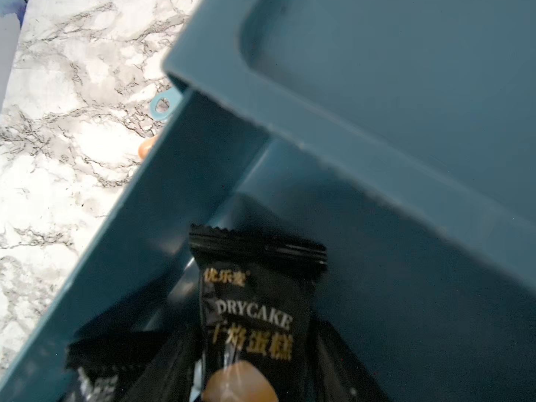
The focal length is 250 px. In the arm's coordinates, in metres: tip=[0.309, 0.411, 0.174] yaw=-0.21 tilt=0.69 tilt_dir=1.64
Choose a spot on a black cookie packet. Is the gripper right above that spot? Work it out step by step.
Black cookie packet: at (256, 305)
Going straight down, the gripper lands at: (248, 340)
Error right in the picture ≈ 0.006 m
Error up in the picture ≈ 0.015 m
Picture right, in the arm's axes = (cos(yaw), sin(yaw)) = (cos(-0.21), sin(-0.21)) = (0.978, -0.208)
Picture up, in the arm's axes = (-sin(yaw), cos(yaw)) = (0.208, 0.978)
Move = error right × picture right + error up × picture up = 0.006 × (0.978, -0.208) + 0.015 × (0.208, 0.978) = (0.009, 0.013) m
Goal = tip + move = (0.309, 0.411) + (0.009, 0.013) = (0.318, 0.424) m
Length of the move = √(0.009² + 0.013²) = 0.016 m
Lined up (within 0.02 m)? 0.016 < 0.02, so yes
